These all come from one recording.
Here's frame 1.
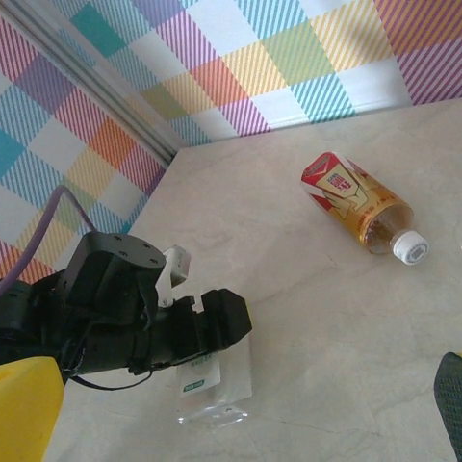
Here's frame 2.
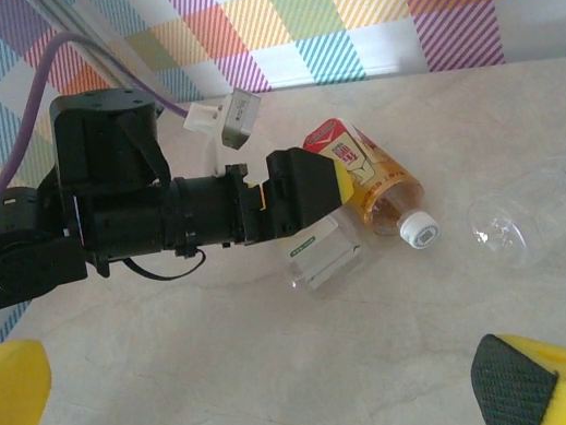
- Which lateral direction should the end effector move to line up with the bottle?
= right
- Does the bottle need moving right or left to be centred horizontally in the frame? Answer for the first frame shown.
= left
